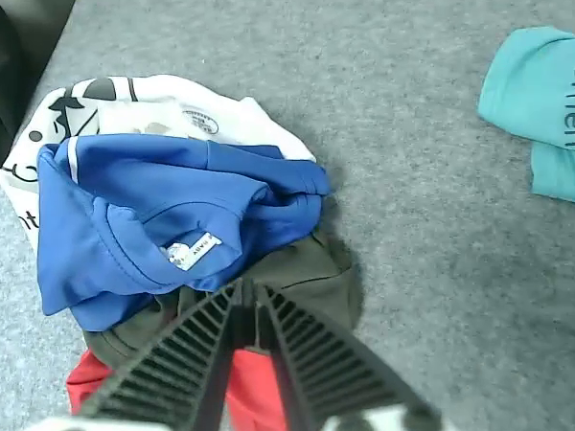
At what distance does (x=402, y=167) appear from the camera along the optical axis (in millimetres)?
356

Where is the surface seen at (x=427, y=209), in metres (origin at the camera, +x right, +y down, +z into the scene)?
(0.109, -0.005, 0.339)

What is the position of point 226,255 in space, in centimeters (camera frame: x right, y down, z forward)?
(-3.9, 2.6, 27.7)

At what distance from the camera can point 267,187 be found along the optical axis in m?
0.302

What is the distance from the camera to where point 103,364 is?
281 mm

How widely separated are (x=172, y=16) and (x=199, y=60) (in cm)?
7.6

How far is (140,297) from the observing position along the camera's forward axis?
28.7 centimetres

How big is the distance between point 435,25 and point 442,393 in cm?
30.9

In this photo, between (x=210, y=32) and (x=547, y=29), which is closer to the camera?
(x=547, y=29)

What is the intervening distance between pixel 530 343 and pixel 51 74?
533 millimetres

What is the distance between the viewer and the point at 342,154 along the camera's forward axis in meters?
0.372

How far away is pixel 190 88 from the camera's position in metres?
0.326

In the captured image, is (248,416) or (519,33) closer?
(248,416)

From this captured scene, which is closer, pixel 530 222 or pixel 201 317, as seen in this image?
pixel 201 317

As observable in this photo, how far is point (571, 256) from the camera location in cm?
30.6

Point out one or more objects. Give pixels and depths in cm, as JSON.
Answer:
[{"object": "sleeve", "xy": [539, 111], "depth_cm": 32.6}, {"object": "olive shirt", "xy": [305, 279], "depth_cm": 30.1}, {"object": "blue shirt", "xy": [167, 217], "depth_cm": 28.7}, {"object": "red shirt", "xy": [253, 393], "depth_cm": 28.2}, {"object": "white shirt", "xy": [157, 107], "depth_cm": 32.8}]

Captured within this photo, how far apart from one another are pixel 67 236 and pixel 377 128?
253 millimetres

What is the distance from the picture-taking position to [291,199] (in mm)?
324
